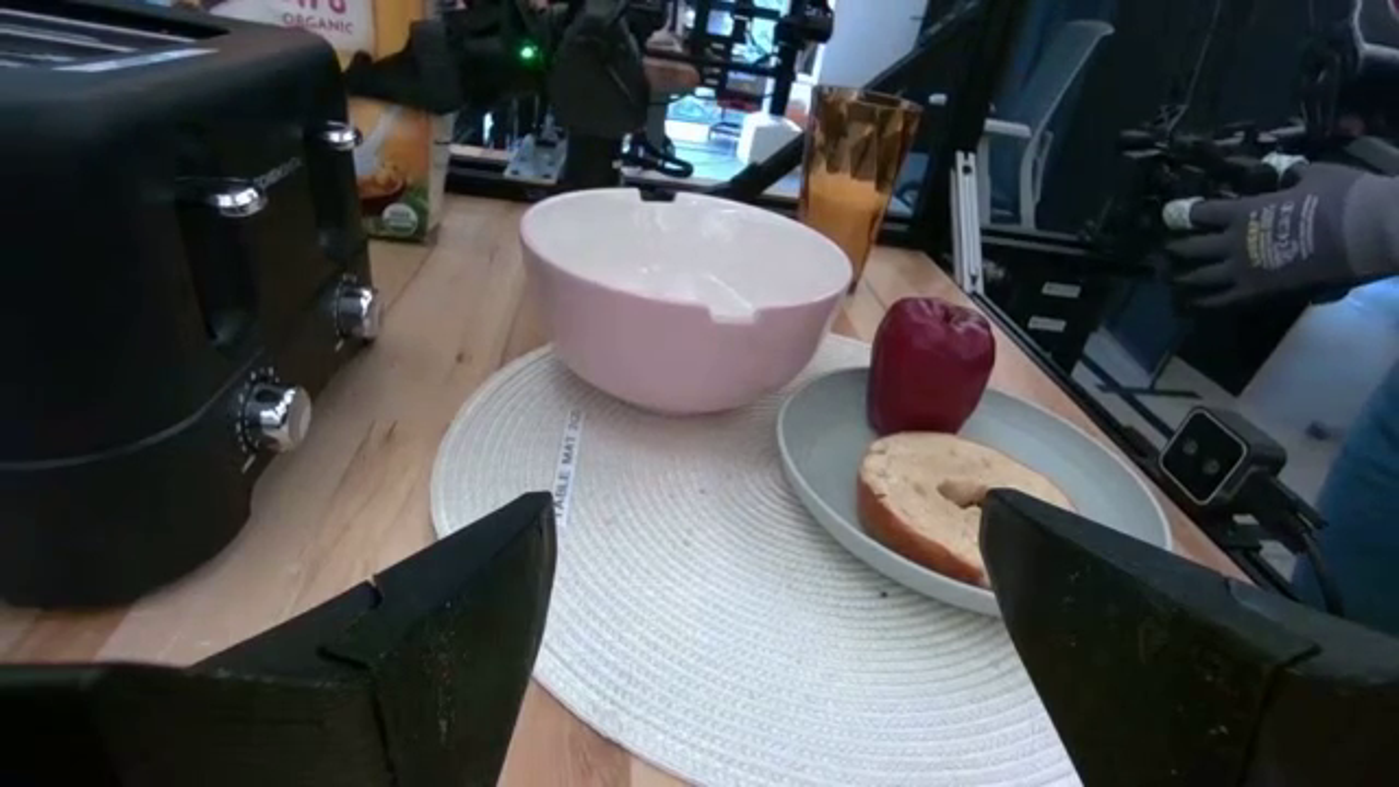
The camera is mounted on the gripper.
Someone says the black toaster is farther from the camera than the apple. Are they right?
no
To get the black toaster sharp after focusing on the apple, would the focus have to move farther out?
no
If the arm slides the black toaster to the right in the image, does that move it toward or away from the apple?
toward
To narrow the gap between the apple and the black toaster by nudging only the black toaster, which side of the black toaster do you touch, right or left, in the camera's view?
left
